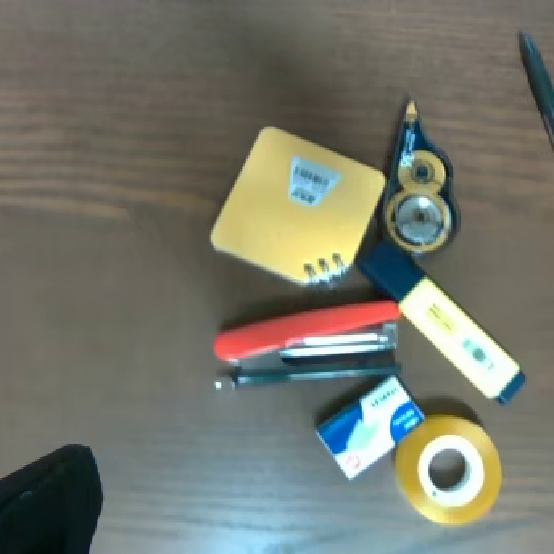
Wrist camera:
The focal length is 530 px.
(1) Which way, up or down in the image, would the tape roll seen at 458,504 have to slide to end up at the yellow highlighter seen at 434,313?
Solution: up
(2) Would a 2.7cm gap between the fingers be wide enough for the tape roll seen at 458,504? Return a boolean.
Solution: False
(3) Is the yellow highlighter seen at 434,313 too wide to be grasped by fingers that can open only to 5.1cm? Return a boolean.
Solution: False
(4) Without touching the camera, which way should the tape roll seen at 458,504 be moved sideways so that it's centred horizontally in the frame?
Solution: left
